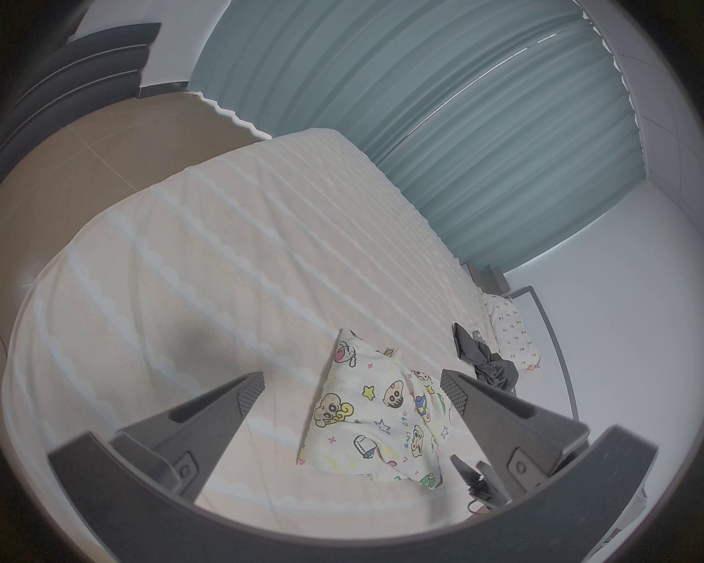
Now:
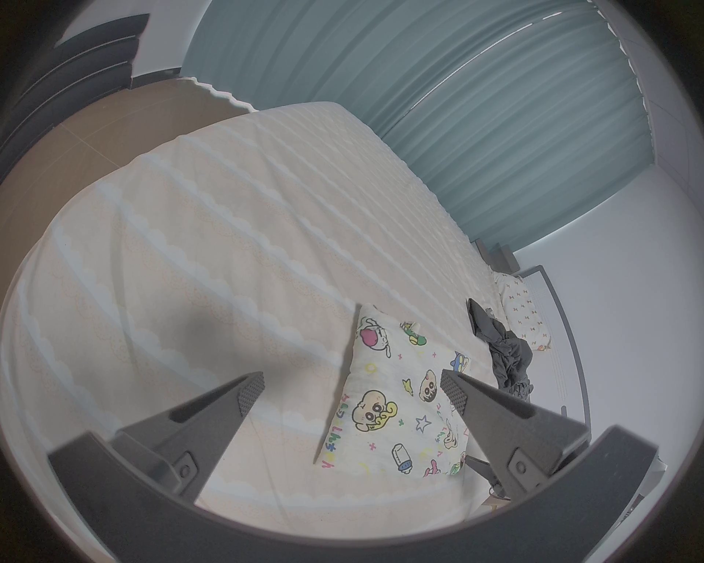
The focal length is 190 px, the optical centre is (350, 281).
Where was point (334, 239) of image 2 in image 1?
[325, 274]
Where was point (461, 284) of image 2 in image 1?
[448, 309]
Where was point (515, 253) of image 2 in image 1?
[505, 274]
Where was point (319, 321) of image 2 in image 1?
[309, 350]
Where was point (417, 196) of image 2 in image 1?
[408, 223]
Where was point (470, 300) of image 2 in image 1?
[455, 325]
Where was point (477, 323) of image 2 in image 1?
[462, 347]
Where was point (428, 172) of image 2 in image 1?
[421, 196]
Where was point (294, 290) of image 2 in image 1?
[288, 322]
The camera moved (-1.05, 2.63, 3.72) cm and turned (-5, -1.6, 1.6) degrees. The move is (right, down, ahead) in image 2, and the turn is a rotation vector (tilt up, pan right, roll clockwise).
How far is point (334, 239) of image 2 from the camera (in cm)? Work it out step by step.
Same point in image 1: (325, 274)
Lens distortion: small
With the camera's turn undone = (325, 274) rotated by (5, 1.6, -1.6) degrees = (330, 258)
Shift in y = 258 - 239 = 19 px
Pixels from centre = 258 - 281 = -23 px
Depth = (focal length * move down - pixels from centre * move ahead) / shift = (190 * 2.63 - (-23) * 3.72) / 19 = (499.7 - (-85.56)) / 19 = 585.26 / 19 = 30.8 cm
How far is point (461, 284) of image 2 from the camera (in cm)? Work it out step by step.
Same point in image 1: (448, 309)
Lens distortion: too large to triangulate
Depth by eye ~ 65.1 cm
